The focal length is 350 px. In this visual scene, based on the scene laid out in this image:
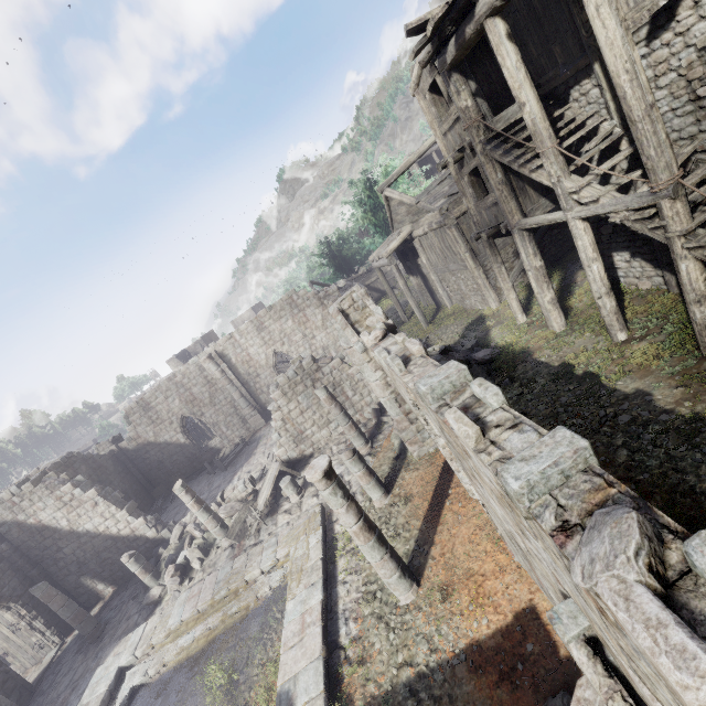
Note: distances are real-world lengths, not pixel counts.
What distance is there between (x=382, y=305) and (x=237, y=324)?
1848 inches

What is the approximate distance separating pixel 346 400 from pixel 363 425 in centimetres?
143

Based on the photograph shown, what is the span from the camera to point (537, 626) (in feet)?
19.1

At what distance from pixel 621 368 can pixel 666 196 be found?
13.3 ft

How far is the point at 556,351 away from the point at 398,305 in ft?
52.2

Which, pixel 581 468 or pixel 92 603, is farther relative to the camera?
pixel 92 603

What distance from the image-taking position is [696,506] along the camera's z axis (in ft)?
18.6

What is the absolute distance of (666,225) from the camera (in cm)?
696

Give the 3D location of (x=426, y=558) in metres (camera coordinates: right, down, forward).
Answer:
(1.74, 4.88, 8.38)

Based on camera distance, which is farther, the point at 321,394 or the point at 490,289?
the point at 490,289

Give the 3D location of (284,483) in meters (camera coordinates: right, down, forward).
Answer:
(-2.80, 5.32, 14.36)

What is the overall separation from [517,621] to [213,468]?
71.1ft

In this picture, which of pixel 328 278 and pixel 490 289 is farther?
pixel 328 278

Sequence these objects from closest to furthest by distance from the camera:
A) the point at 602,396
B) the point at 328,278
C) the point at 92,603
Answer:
the point at 602,396 → the point at 92,603 → the point at 328,278

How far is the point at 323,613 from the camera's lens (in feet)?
28.3

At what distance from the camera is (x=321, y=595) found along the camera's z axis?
907 centimetres

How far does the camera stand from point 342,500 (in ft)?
23.2

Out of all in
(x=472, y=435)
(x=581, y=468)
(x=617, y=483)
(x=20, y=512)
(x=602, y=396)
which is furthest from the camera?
(x=20, y=512)

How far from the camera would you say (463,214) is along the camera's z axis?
1678cm

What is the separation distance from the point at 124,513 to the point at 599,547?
20.1 m

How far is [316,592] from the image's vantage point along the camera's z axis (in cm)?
923

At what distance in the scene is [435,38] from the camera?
30.0ft

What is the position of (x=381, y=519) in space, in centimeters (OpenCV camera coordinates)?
(85, 500, 1062)
